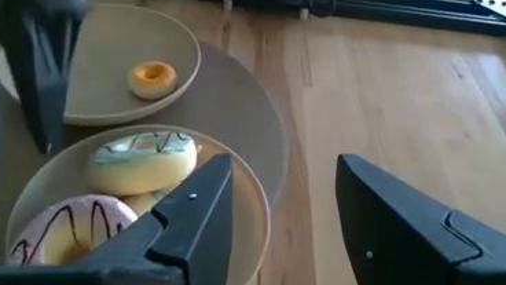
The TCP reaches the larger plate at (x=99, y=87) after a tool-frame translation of 16 centimetres to the left, 10 centimetres down and 34 centimetres forward.
